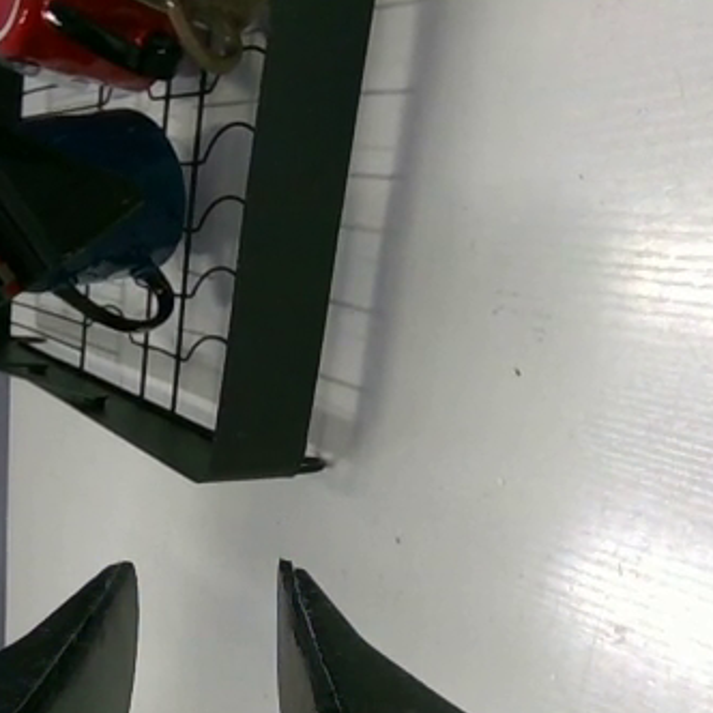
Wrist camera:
Query: Suppose the tan cup at (209, 5) is dragged straight away from the red mug at (56, 20). Which way does it move in the camera's view, right or left?
Result: right
Query: If the image centre were the origin and the x-axis pointed right, would the dark blue mug at (123, 144)'s x value be negative or positive?
Result: negative
Query: Say someone nudges the dark blue mug at (123, 144) straight toward the middle of the picture. Would it slide left or right?
Result: right
Query: Trimming the picture from its left side, which would disappear sooner: the red mug at (56, 20) or the tan cup at (209, 5)?
Result: the red mug
